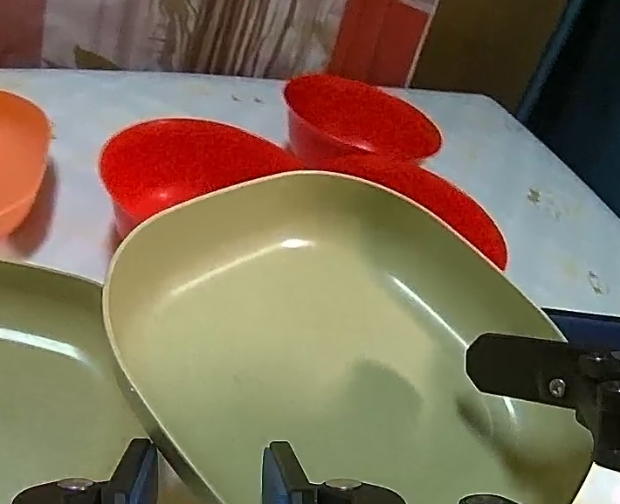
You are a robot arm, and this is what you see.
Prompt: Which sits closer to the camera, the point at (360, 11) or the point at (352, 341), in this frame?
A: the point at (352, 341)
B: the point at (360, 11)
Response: A

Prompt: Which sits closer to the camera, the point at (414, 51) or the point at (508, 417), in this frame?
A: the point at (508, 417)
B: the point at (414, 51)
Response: A

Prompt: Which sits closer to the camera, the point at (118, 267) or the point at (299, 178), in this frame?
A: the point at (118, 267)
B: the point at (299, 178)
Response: A

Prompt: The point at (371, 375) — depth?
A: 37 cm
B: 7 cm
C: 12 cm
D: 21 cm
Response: D

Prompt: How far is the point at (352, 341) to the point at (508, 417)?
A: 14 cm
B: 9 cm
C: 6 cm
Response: C

